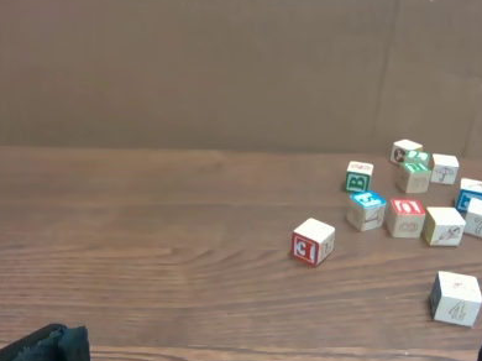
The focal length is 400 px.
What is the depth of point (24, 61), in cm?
56.3
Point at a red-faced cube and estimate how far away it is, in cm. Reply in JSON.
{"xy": [405, 212], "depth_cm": 41.9}
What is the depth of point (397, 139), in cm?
61.1
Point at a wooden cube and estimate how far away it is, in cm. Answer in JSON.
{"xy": [314, 234], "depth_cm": 37.7}
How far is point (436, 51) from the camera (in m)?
0.541
